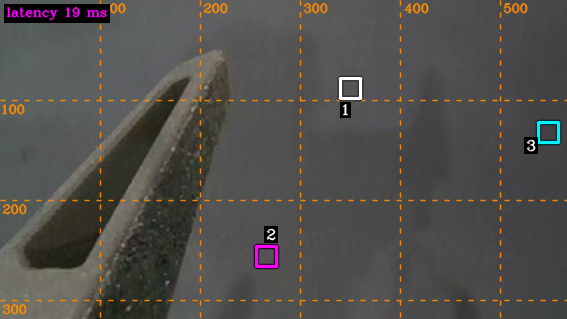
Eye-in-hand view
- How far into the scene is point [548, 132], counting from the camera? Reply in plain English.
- 329 millimetres or so.
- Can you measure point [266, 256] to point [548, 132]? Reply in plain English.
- The distance is about 160 millimetres.
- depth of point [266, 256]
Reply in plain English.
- Somewhere near 307 millimetres.
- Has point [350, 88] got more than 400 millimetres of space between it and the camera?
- No
